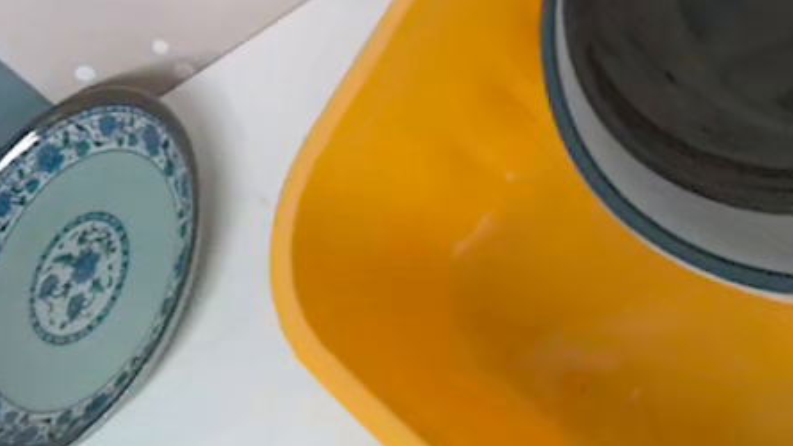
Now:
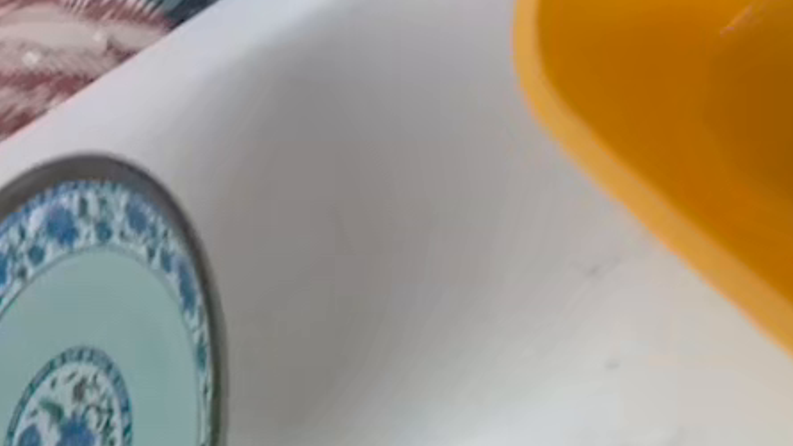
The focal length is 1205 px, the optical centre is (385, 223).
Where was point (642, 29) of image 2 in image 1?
[381, 258]
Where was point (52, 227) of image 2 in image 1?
moved
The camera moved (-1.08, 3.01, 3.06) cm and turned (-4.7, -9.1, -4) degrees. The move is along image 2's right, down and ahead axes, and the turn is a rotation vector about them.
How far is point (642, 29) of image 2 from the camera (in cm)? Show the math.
In image 1: (381, 258)
Lens distortion: small, but non-square pixels can throw off triangulation
Depth ≈ 32.4 cm
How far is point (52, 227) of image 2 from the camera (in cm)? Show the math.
In image 1: it moved, so can't triangulate
Depth ≈ 32.4 cm
